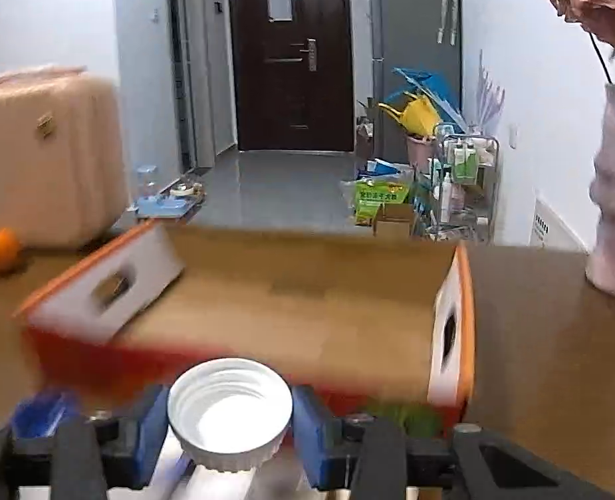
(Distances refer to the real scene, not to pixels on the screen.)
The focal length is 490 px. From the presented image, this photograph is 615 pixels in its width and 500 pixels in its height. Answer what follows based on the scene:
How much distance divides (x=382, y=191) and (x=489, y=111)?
2.796 ft

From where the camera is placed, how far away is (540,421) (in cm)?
32.9

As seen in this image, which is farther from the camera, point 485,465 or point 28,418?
point 28,418

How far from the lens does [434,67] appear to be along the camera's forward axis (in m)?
2.80

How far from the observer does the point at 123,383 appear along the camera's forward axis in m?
0.32

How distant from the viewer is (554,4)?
0.49 metres

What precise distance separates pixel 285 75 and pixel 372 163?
6.718 ft

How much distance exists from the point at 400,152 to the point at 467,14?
975 millimetres

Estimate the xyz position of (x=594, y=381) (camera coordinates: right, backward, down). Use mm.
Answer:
(254, -367, 107)

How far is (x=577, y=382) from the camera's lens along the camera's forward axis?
0.37 metres

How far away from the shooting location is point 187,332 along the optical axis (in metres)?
0.44

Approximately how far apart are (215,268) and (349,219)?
251.2cm

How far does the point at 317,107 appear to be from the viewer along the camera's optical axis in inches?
183.98

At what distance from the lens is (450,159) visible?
1967 millimetres

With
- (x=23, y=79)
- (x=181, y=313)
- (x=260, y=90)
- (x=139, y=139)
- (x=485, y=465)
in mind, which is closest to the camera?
(x=485, y=465)

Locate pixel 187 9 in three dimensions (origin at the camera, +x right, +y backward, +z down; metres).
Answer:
(-0.920, -3.666, -2.006)

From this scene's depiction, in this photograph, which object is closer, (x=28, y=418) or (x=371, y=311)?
(x=28, y=418)
